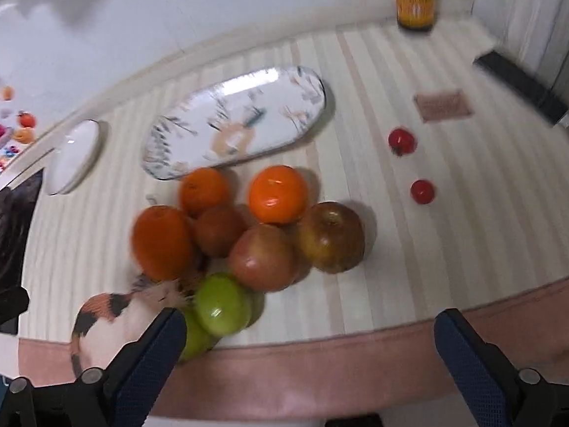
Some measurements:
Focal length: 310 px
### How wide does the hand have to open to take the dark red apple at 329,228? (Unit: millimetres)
60 mm

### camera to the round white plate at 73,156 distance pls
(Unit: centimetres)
49.1 cm

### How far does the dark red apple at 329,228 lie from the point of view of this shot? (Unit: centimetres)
26.6 cm

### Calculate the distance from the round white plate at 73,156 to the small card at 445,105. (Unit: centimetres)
68.6 cm

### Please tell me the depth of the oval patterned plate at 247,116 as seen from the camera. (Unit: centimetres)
40.5 cm

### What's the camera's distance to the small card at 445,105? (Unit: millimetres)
356 mm

